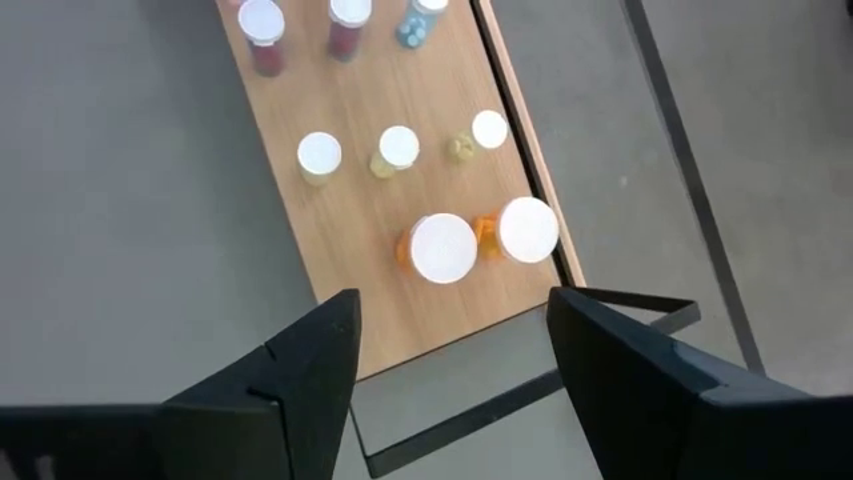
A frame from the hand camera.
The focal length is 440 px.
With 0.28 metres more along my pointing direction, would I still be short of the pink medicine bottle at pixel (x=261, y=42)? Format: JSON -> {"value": false}
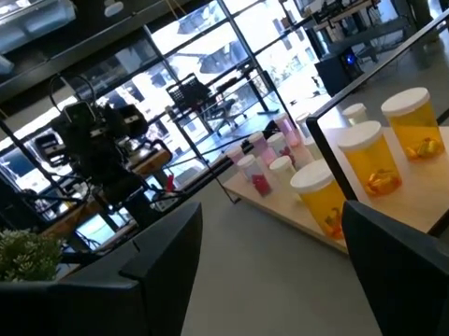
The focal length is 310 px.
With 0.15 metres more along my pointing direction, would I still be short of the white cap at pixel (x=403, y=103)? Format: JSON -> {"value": true}
